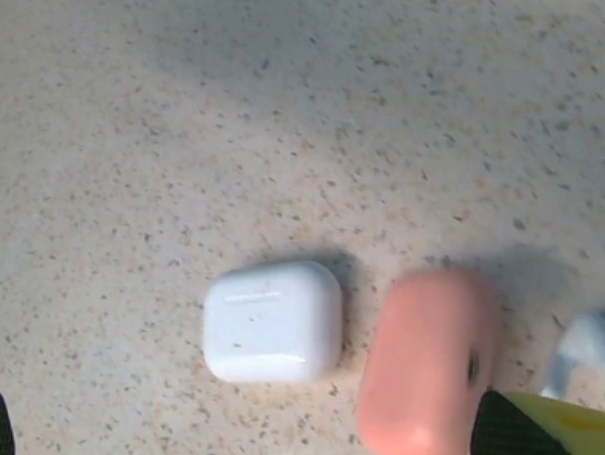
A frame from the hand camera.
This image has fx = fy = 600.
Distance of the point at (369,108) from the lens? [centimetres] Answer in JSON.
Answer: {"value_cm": 24.9}
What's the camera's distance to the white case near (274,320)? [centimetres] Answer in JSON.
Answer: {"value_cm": 21.9}
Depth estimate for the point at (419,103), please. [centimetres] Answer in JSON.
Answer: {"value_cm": 23.7}
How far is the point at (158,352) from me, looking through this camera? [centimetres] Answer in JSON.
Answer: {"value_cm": 27.5}
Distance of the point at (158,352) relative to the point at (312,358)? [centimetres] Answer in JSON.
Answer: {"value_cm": 9.5}
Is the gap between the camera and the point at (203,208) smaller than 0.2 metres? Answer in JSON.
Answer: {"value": false}
